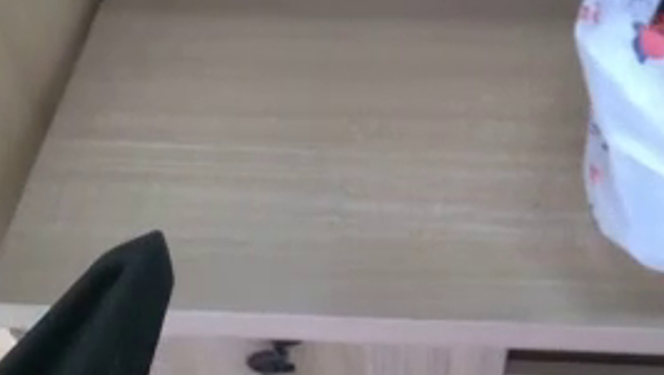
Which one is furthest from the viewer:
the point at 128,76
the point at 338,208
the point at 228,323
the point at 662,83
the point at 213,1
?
the point at 213,1

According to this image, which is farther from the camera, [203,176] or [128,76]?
[128,76]

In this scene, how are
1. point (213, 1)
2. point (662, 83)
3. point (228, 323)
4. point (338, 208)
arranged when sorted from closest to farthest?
1. point (662, 83)
2. point (228, 323)
3. point (338, 208)
4. point (213, 1)

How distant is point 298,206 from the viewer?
1.787 ft

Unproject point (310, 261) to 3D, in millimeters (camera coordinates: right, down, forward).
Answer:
(-13, 46, 515)

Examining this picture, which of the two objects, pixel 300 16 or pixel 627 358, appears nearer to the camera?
pixel 627 358

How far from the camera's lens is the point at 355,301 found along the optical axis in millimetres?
493

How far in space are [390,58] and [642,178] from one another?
244 mm

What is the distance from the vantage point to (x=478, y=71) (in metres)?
0.620

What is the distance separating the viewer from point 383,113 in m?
0.597

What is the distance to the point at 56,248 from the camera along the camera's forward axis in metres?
0.536

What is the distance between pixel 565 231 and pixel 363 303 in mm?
138

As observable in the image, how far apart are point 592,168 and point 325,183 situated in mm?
172

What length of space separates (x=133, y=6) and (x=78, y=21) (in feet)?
0.141

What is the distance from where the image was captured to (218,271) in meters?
0.514

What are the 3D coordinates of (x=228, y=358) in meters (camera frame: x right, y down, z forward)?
(-0.069, 0.114, 0.553)

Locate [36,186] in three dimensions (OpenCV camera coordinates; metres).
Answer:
(-0.194, 0.001, 0.573)

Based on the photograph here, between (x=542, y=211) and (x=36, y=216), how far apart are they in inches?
12.83

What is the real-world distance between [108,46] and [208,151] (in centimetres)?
14.1

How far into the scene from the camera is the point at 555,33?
0.644 meters

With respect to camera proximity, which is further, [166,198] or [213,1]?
[213,1]

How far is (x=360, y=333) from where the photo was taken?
49.6 centimetres

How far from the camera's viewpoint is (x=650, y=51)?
42.9cm
